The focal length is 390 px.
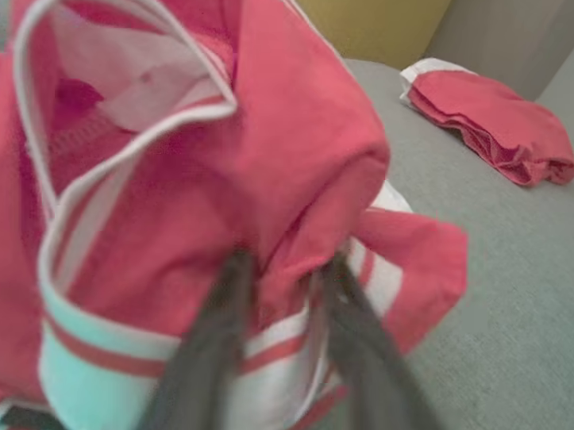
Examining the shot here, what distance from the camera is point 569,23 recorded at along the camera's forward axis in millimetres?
730

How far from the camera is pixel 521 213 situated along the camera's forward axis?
0.302 metres

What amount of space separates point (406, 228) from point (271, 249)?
0.053m

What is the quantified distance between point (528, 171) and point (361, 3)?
424mm

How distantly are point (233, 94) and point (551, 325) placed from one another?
224 millimetres

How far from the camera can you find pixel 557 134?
403 mm

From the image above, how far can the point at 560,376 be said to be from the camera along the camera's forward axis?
0.189 metres

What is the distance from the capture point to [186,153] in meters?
0.090

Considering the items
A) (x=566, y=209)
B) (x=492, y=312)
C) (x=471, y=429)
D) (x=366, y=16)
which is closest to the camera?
(x=471, y=429)

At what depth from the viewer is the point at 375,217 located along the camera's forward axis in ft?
0.410

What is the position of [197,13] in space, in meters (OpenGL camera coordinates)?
(-0.023, 0.051, -0.099)

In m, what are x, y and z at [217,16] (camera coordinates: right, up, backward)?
(-0.018, 0.050, -0.098)

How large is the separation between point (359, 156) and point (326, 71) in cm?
2.4

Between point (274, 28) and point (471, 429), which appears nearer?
point (274, 28)

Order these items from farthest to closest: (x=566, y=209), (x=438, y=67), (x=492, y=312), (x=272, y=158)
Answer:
(x=438, y=67), (x=566, y=209), (x=492, y=312), (x=272, y=158)

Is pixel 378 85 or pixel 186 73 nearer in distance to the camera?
pixel 186 73

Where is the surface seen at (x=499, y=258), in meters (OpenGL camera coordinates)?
(0.133, -0.027, -0.240)

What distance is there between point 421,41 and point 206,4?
0.789 meters

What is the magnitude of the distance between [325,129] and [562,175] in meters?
0.397

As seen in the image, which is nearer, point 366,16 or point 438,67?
point 438,67

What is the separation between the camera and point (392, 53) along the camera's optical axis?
734 millimetres

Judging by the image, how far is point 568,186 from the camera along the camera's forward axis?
398 millimetres

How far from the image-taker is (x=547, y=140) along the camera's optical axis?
370 mm
